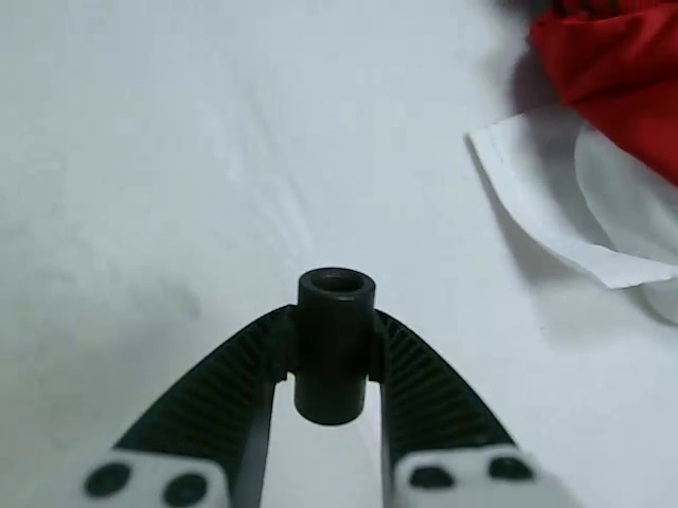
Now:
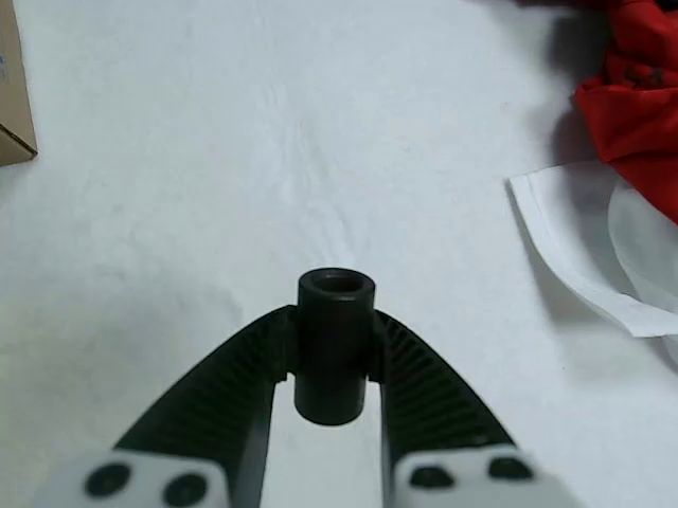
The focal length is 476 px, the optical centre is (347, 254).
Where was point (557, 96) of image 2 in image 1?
[513, 38]
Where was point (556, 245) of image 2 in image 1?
[523, 199]
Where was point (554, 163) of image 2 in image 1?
[515, 112]
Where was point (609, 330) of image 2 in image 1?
[584, 284]
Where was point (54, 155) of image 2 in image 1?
out of view
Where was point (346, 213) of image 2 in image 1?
[298, 188]
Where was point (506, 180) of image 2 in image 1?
[467, 135]
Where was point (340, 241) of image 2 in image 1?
[294, 219]
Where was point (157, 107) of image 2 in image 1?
[82, 93]
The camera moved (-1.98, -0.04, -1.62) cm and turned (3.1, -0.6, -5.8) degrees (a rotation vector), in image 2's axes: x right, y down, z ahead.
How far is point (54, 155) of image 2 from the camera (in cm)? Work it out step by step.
In image 1: out of view, so can't triangulate
Estimated depth ≈ 27.3 cm
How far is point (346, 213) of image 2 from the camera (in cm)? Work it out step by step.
In image 1: (298, 188)
Lens distortion: small
Without the rotation = (298, 188) rotated by (-3.1, 0.6, 5.8) degrees = (309, 210)
Shift in x = 309 - 346 = -37 px
Pixels from centre = 309 - 347 = -38 px
Depth = (focal length · move right - pixels from centre · move ahead) / shift = (476 · (-1.98) - (-38) · (-1.62)) / (-37) = (-942.48 - 61.56) / (-37) = -1004.04 / (-37) = 27.1 cm
